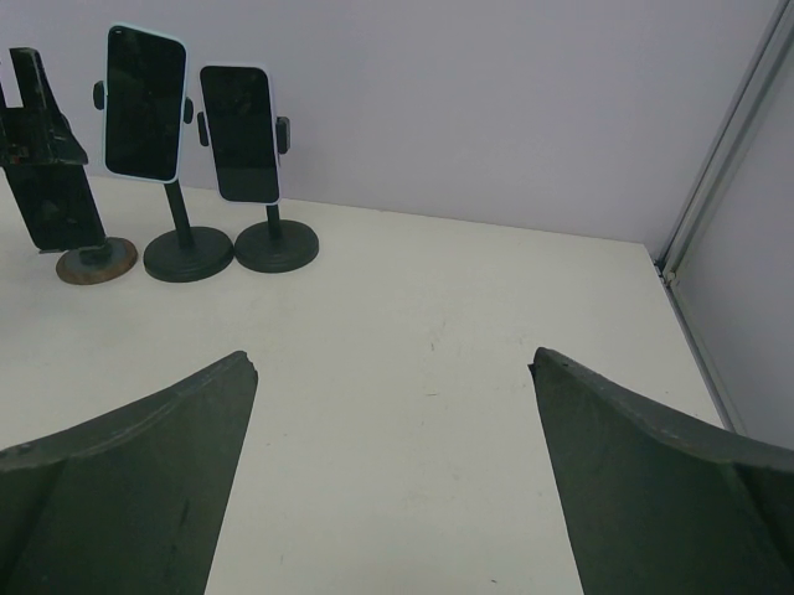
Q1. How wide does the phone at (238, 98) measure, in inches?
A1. Roughly 2.8 in.

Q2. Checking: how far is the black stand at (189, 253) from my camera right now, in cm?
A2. Looks like 61.9 cm.

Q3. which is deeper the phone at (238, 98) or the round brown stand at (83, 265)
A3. The round brown stand, it's more distant.

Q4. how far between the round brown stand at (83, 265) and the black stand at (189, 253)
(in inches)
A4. Best guess: 4.9 in.

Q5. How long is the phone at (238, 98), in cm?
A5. Roughly 14.1 cm at its longest.

